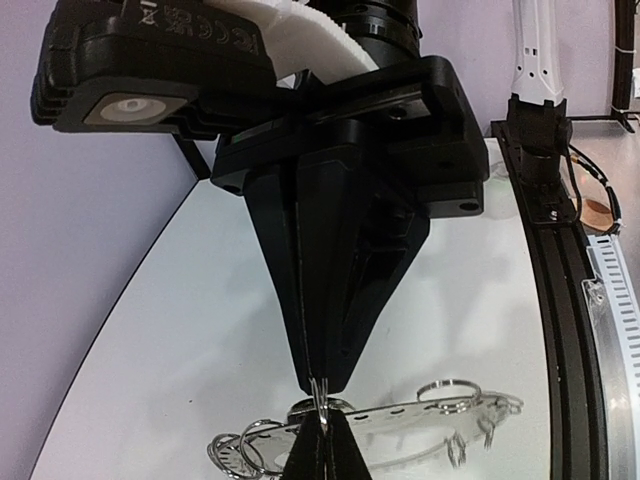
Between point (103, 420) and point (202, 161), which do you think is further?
point (202, 161)

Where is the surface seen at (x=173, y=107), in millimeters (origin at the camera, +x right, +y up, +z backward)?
(-31, 30, -69)

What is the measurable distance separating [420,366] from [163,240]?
1.933 feet

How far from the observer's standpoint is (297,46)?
8.8 centimetres

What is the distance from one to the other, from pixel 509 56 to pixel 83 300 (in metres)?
0.93

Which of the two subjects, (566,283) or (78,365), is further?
(78,365)

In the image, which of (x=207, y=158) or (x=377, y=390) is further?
(x=207, y=158)

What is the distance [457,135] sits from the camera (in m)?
0.10

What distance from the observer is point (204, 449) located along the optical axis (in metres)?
0.33

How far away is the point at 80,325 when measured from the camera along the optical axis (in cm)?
54.6

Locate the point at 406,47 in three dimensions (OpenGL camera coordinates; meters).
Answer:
(0.039, 0.079, -0.122)

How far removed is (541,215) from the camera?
393 mm

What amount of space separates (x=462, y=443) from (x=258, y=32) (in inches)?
13.19

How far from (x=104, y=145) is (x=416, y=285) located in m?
0.65

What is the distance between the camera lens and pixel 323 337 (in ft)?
0.34

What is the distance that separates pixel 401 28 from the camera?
0.411ft

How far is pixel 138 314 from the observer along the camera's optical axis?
1.808ft
